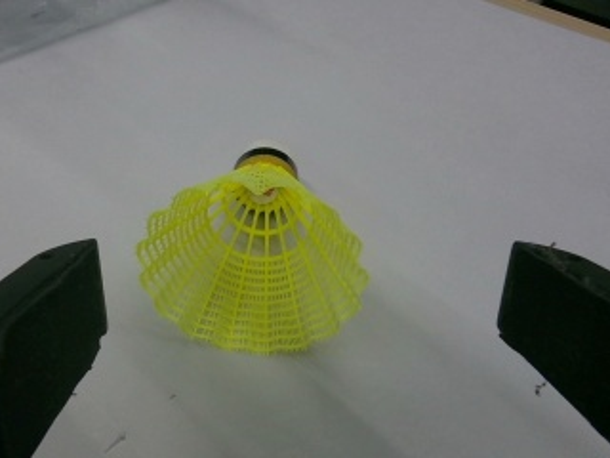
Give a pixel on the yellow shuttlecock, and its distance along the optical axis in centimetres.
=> 258,271, 15 centimeters
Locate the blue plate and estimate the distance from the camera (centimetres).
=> Not in the image
